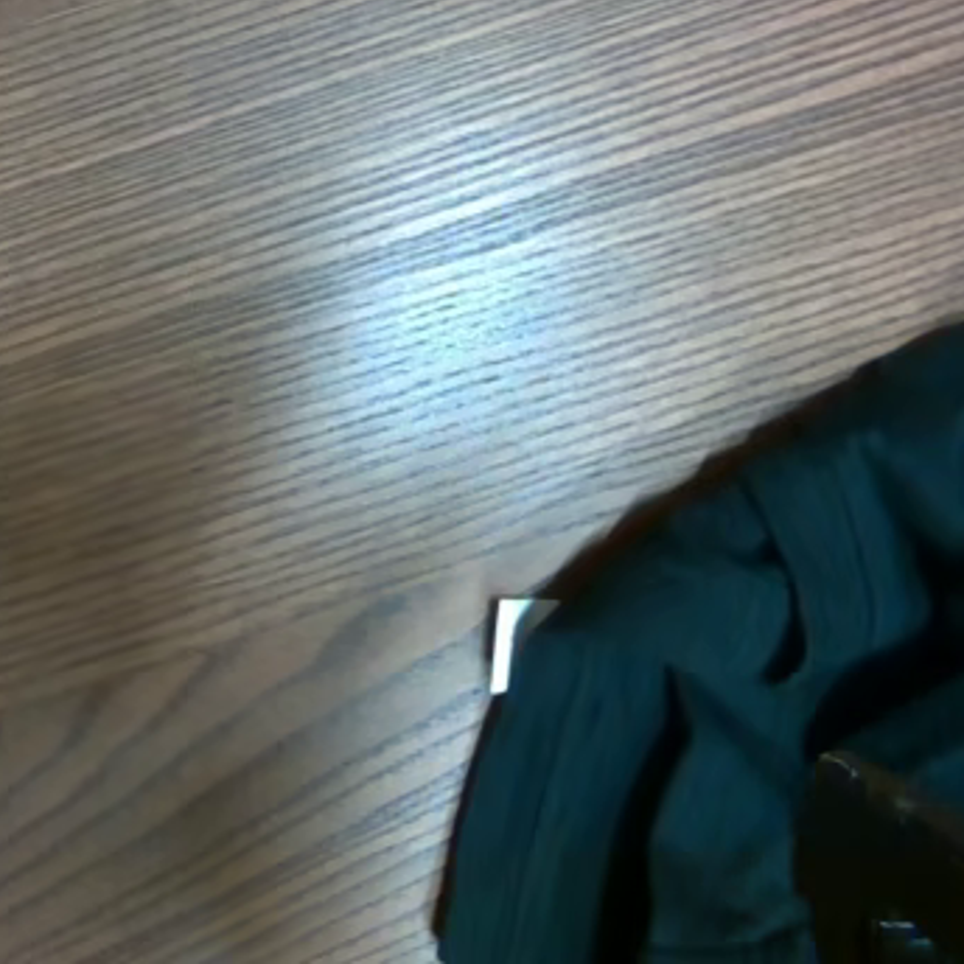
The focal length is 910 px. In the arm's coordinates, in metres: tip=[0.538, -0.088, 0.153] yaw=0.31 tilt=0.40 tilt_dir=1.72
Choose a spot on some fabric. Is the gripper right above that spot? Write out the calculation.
Fabric: at (956, 598)
Where the gripper would land: (327, 547)
Error right in the picture ≈ 0.159 m
Error up in the picture ≈ -0.008 m
Picture right, in the arm's axes = (cos(yaw), sin(yaw)) = (cos(0.31), sin(0.31)) = (0.952, 0.305)
Picture up, in the arm's axes = (-sin(yaw), cos(yaw)) = (-0.305, 0.952)
Move = error right × picture right + error up × picture up = 0.159 × (0.952, 0.305) + (-0.008) × (-0.305, 0.952) = (0.154, 0.041) m
New position = tip + move = (0.538, -0.088) + (0.154, 0.041) = (0.692, -0.047) m
Length of the move = √(0.154² + 0.041²) = 0.159 m
Lined up (within 0.02 m)? 0.159 ≥ 0.02, so no
